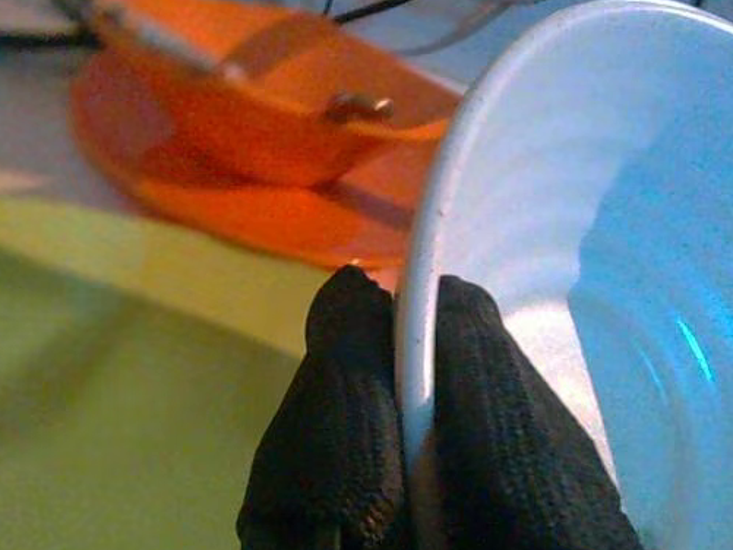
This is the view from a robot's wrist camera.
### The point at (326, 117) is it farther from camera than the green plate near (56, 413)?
Yep.

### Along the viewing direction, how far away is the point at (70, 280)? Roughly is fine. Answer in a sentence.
Looking through the camera, the point at (70, 280) is about 20 cm away.

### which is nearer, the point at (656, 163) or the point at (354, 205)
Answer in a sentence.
In this photo, of the point at (656, 163) and the point at (354, 205), the one closer to the camera is the point at (656, 163).

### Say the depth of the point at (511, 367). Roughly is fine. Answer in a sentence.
Seen from the camera, the point at (511, 367) lies at a depth of 7 cm.

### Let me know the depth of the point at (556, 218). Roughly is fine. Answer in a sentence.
The camera's distance to the point at (556, 218) comes out to 14 cm.

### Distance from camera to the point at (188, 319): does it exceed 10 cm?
Yep.

